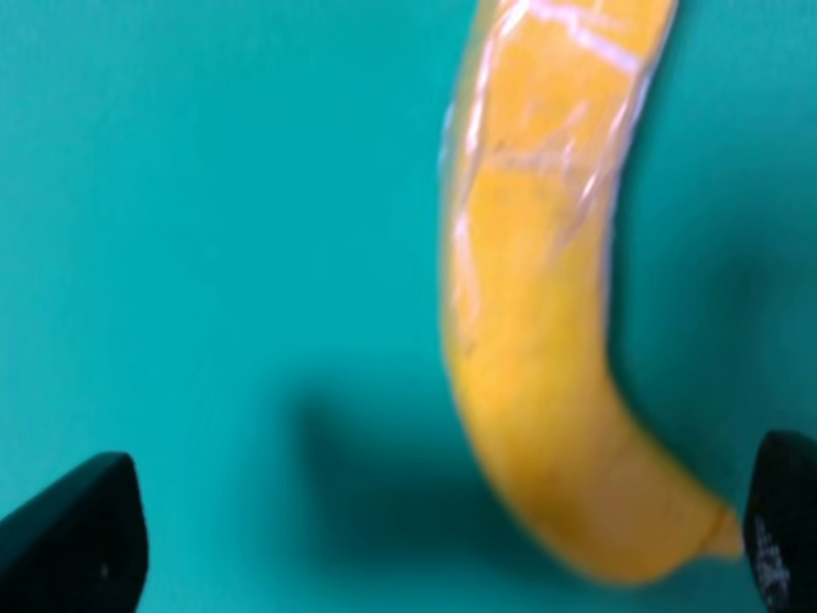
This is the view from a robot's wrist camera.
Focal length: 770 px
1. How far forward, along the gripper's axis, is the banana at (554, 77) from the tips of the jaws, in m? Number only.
0.050
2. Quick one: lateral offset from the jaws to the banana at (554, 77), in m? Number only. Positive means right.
0.023
